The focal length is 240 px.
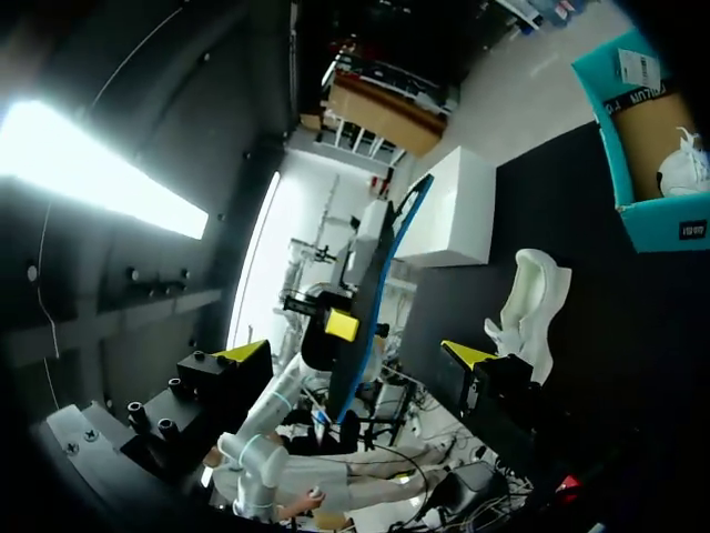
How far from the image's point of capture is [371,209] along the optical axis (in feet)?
6.115

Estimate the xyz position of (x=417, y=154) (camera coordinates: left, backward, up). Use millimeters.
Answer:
(-1039, -3549, 1773)

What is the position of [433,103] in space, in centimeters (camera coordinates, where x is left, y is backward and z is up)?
(-111.3, -268.5, 225.0)

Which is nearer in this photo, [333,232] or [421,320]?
[421,320]

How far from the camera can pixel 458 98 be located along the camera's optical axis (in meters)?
2.483

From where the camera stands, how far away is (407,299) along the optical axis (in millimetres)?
2725

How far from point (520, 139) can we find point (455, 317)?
1.660 meters

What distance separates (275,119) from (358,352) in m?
5.213

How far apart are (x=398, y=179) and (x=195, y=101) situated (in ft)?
13.073

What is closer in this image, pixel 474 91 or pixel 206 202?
pixel 474 91

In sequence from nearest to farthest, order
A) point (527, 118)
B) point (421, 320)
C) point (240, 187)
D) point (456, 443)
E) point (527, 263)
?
point (527, 263)
point (421, 320)
point (456, 443)
point (527, 118)
point (240, 187)

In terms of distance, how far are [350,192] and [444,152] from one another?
2.657m

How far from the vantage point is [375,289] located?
199 mm

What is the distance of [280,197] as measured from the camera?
4.826 m

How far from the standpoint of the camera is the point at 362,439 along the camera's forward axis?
1990 mm

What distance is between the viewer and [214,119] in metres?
2.668

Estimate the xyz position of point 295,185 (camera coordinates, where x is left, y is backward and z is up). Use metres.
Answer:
(1.315, -4.876, 1.653)

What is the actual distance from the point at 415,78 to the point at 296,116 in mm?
2923

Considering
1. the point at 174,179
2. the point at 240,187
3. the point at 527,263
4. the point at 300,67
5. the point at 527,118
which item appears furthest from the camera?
the point at 240,187

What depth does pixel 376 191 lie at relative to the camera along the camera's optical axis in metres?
5.157

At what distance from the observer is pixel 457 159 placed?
0.553 m

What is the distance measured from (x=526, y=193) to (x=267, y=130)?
17.983ft

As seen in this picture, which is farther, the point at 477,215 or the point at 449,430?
the point at 449,430
